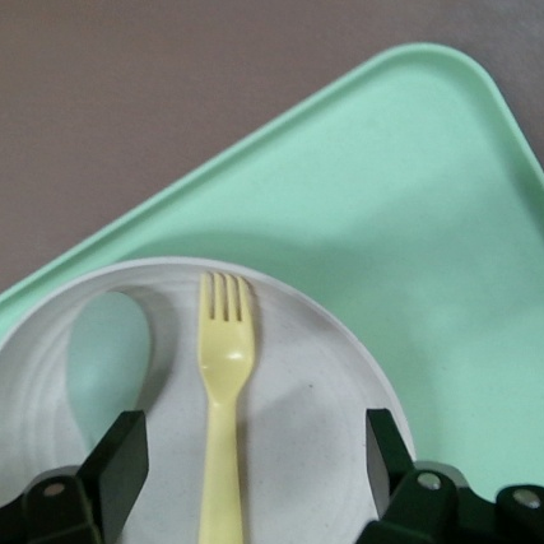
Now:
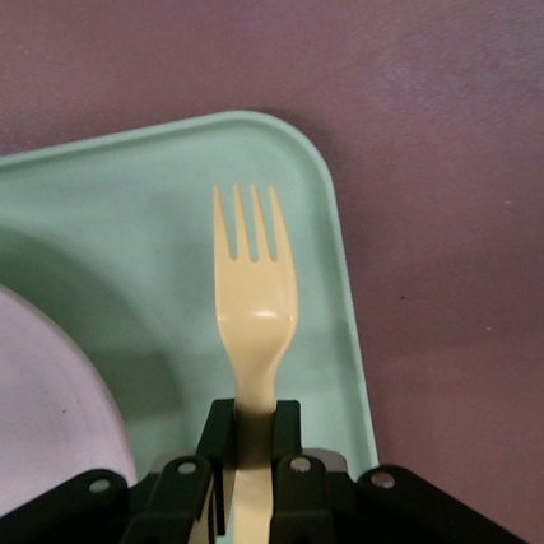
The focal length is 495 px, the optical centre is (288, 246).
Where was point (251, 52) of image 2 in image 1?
[378, 9]
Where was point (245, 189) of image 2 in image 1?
[412, 124]
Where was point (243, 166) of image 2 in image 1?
[404, 105]
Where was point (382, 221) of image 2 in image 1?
out of view
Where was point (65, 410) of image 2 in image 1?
[314, 385]
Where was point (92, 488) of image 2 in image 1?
on the gripper
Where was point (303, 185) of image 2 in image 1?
[463, 101]
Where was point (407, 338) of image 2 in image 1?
out of view
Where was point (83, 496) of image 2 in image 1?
on the gripper
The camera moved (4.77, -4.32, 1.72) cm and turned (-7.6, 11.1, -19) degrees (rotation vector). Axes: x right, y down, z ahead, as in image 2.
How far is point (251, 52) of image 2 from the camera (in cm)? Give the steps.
Same point in image 1: (378, 9)
Lens distortion: small
Corrected for the turn = (378, 9) rotated by (7.6, -11.1, 19) degrees = (371, -38)
Disparity in x = 371 - 251 = 120 px
Pixels from centre = 371 - 288 = 83 px
Depth = (focal length · move right - pixels from centre · move ahead) / disparity = (495 · 4.77 - 83 · 1.72) / 120 = (2361.15 - 142.76) / 120 = 2218.39 / 120 = 18.5 cm
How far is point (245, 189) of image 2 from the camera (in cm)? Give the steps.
Same point in image 1: (412, 124)
Lens distortion: small
Corrected for the turn = (412, 124) rotated by (7.6, -11.1, 19) degrees = (361, 91)
Disparity in x = 361 - 245 = 116 px
Pixels from centre = 361 - 288 = 73 px
Depth = (focal length · move right - pixels from centre · move ahead) / disparity = (495 · 4.77 - 73 · 1.72) / 116 = (2361.15 - 125.56) / 116 = 2235.59 / 116 = 19.3 cm
